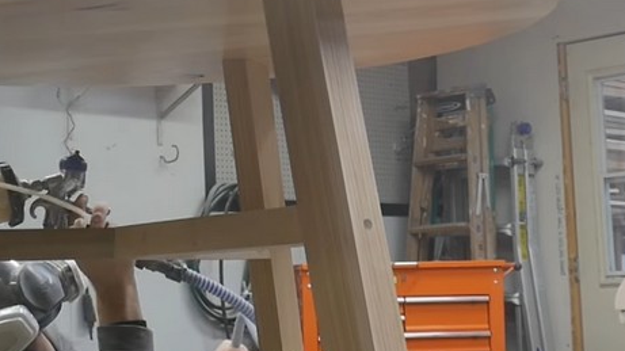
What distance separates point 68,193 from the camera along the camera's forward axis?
1376mm

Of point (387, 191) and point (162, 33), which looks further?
point (387, 191)

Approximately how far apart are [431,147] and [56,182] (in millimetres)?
4631

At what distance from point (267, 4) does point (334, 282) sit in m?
0.15

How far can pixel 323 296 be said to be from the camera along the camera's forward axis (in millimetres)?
583

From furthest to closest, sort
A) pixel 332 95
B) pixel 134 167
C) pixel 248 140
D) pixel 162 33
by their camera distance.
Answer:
pixel 134 167 > pixel 248 140 > pixel 162 33 > pixel 332 95

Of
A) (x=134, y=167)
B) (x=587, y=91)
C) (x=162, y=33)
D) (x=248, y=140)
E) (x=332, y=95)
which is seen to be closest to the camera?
(x=332, y=95)

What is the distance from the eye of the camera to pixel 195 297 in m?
4.66

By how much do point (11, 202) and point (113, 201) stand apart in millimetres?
3489

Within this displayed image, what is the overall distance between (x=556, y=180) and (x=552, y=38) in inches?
27.2

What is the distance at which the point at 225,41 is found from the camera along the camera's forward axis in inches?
32.3

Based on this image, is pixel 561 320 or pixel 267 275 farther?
pixel 561 320

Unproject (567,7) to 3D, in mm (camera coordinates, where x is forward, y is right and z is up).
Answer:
(5561, 1223, 811)

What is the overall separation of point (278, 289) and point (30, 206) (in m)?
0.33

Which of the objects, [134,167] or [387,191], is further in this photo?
[387,191]

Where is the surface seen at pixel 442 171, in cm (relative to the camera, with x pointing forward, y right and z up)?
(584, 65, 2)

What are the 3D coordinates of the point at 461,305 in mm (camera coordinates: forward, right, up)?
(4656, 592, -517)

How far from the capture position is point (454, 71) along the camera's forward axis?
610cm

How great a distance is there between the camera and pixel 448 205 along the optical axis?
5.83m

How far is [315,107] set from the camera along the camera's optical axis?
0.59 meters

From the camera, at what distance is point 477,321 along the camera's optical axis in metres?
4.67

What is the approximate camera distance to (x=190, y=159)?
4.81 metres

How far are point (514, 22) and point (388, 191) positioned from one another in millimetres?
5090
